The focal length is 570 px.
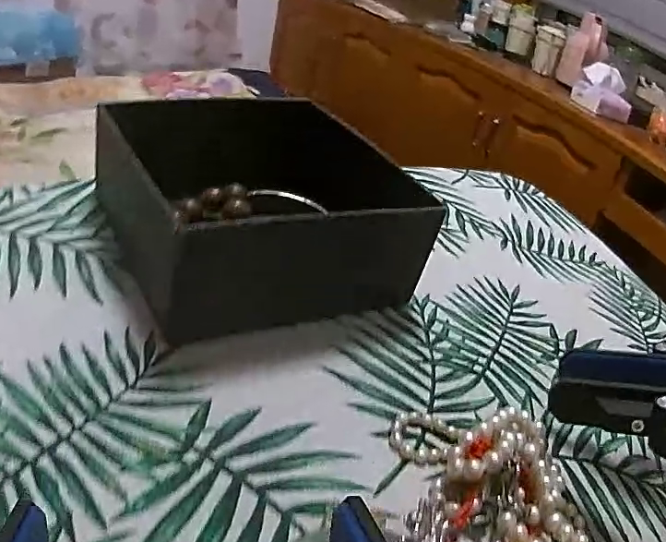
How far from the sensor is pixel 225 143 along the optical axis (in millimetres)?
314

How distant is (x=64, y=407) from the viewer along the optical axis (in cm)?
17.9

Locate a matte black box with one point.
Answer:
[266,209]

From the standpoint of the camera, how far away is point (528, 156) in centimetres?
139.7

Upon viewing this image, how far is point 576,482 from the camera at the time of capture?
223 mm

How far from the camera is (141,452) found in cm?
17.5

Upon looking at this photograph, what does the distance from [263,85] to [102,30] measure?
814 millimetres

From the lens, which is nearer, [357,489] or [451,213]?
[357,489]

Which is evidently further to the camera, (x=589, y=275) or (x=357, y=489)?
(x=589, y=275)

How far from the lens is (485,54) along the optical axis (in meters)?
1.604

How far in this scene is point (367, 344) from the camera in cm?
25.4

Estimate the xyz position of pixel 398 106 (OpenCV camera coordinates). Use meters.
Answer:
(0.226, -0.520, 1.755)

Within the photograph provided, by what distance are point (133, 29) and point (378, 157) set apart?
1.936m

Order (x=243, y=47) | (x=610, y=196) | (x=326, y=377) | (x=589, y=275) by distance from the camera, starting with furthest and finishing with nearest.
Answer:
(x=243, y=47)
(x=610, y=196)
(x=589, y=275)
(x=326, y=377)

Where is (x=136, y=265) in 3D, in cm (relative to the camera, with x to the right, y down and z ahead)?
(-8.6, -0.4, 24.0)

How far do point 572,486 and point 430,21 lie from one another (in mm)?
1767

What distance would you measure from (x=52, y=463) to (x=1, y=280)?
0.344 feet

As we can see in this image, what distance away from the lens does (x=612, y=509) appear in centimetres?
21.6
